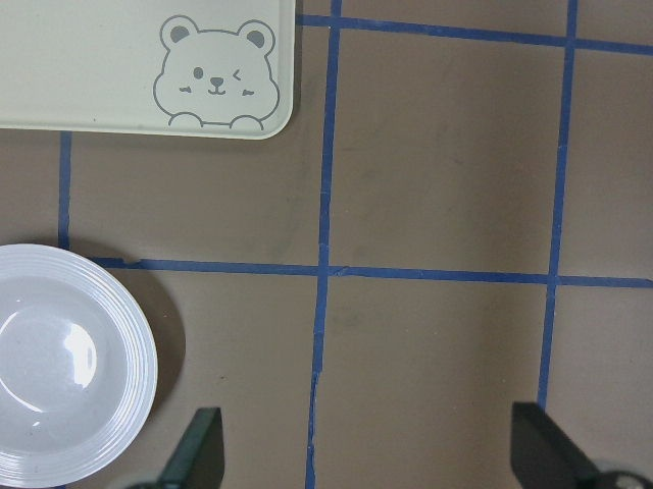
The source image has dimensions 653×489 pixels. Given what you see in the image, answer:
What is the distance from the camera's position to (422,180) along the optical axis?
1.537 ft

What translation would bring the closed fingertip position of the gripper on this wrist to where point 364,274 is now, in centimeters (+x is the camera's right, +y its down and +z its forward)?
(2.4, -2.8, 31.1)

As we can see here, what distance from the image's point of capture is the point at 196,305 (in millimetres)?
460

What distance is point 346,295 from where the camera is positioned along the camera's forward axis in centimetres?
47.1

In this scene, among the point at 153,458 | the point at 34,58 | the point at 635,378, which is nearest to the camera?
the point at 34,58

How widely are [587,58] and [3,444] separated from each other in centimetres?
67.0

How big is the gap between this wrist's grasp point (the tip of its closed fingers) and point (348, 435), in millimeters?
350

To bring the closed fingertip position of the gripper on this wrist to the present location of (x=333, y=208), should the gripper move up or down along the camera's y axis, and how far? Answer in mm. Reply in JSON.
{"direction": "up", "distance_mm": 93}

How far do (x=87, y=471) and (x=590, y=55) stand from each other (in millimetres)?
628

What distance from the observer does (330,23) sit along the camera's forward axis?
45.0 cm

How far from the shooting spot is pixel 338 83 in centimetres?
45.4

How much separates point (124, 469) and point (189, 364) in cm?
12.4

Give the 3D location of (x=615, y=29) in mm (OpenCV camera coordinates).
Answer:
(288, -217, 473)

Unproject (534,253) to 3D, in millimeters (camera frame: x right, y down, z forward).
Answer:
(209, 9, 484)

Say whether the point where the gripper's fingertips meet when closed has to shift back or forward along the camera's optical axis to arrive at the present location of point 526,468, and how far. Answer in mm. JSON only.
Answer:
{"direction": "back", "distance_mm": 25}

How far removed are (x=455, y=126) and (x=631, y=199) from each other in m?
0.201

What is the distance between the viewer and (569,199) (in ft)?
1.583

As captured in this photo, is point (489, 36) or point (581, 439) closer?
point (489, 36)

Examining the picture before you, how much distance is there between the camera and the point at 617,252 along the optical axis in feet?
1.612

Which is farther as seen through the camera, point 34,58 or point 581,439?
point 581,439

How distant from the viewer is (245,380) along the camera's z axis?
1.540 feet

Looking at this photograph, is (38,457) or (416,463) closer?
(38,457)

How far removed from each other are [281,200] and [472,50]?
23.8 cm

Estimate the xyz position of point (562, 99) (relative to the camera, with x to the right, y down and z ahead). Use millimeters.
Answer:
(234, -146, 474)

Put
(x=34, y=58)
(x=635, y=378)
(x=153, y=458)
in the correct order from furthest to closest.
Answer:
(x=635, y=378) → (x=153, y=458) → (x=34, y=58)

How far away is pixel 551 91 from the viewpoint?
1.550 feet

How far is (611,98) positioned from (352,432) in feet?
1.407
